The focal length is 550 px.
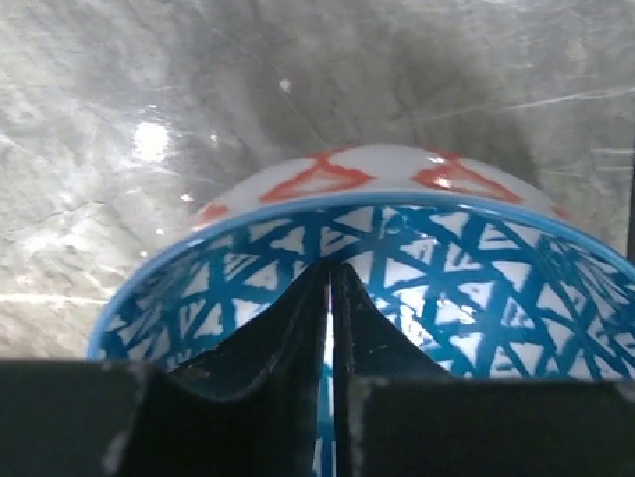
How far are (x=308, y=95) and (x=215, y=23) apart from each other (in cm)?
2.6

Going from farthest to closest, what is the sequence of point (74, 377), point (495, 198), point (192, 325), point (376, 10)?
point (192, 325) → point (376, 10) → point (495, 198) → point (74, 377)

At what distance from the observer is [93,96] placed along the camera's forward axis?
5.25 inches

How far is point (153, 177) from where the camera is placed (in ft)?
0.48

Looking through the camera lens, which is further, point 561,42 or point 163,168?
point 163,168

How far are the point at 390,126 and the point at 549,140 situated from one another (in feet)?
0.13

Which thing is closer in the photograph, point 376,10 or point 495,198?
point 495,198

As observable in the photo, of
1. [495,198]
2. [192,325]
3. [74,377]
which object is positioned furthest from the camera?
[192,325]

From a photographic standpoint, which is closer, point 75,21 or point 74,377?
point 74,377

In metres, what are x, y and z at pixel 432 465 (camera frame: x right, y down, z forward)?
(0.007, 0.014, 0.034)

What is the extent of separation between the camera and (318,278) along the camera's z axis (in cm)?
13.3

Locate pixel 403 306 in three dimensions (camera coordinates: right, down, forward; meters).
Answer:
(0.025, 0.020, 0.159)

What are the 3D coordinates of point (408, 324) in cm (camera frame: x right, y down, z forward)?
(2.7, 2.5, 16.2)

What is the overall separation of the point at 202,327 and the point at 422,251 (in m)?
0.06

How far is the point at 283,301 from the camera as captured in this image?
0.11 meters

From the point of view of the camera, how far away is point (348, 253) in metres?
0.15

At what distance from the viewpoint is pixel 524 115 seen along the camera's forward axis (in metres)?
0.13

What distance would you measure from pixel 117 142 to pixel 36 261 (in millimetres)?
55

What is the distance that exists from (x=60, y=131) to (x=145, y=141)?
2.1 cm

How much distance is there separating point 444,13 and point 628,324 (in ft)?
0.25

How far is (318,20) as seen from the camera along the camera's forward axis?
4.63 inches

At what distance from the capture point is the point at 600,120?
12.9 centimetres

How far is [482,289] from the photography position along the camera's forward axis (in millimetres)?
146
